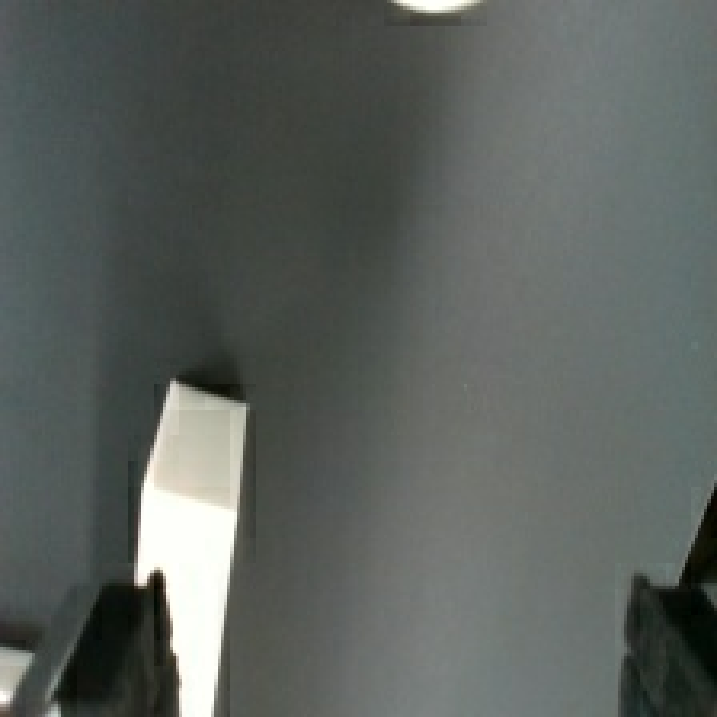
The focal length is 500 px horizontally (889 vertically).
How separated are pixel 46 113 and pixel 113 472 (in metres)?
0.056

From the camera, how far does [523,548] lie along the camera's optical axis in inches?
6.61

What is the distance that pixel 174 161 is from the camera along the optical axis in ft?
0.410

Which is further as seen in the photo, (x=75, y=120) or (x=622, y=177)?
(x=622, y=177)

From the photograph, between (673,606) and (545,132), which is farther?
(545,132)

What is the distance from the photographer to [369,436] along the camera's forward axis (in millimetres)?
150

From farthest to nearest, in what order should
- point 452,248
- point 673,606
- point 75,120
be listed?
1. point 452,248
2. point 75,120
3. point 673,606

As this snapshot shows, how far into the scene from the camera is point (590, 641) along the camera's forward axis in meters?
0.182

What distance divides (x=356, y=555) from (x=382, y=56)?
8.5 centimetres

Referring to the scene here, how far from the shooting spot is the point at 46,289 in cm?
12.8

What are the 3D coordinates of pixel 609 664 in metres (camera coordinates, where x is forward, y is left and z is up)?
(0.186, -0.090, -0.064)

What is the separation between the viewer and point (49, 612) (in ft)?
0.493

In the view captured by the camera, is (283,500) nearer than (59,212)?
No

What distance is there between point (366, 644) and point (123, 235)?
0.103 m

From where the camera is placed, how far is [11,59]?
0.115 metres

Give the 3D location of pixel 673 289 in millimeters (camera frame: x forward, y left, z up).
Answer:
(152, -93, 11)

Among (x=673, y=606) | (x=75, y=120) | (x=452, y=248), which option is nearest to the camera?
(x=673, y=606)

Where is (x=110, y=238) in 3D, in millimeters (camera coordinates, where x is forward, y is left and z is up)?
(127, 64, 16)

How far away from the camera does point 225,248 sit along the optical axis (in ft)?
0.432

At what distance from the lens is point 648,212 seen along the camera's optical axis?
0.476 feet

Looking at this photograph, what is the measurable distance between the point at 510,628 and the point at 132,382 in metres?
0.129

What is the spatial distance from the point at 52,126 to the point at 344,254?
7.2 cm

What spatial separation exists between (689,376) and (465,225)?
0.268 ft
